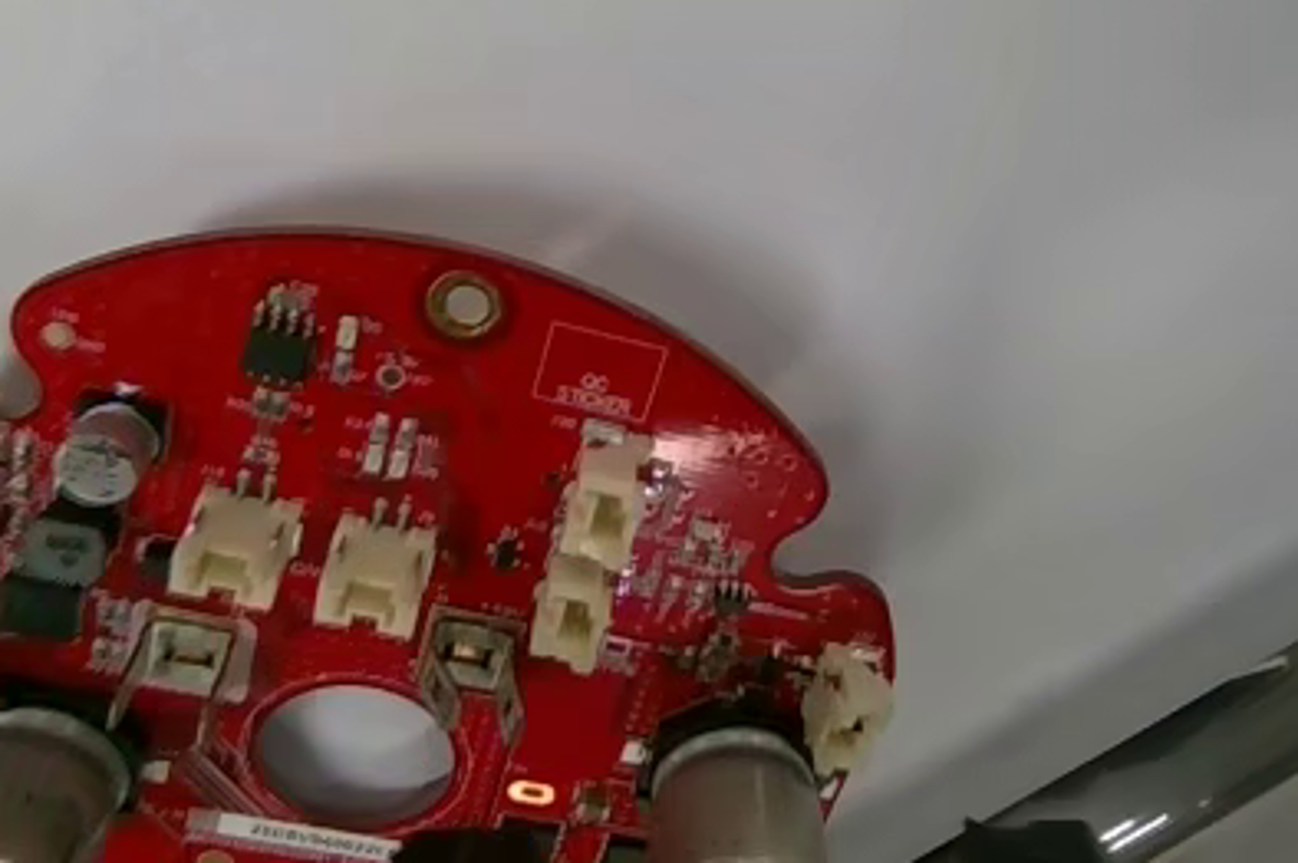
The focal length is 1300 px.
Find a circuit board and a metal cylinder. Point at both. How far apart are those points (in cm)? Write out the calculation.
Circuit board: at (199, 495), depth ≈ 10.5 cm
Metal cylinder: at (739, 861), depth ≈ 10.5 cm
Difference across the image ≈ 5.3 cm
Depth difference = 10.5 - 10.5 = 0.0 cm
Total distance = √(difference across the image² + depth difference²) = √(5.3² + 0.0²) = 5.3 cm
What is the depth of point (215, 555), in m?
0.103
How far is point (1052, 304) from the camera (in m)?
0.121
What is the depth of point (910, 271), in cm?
11.9
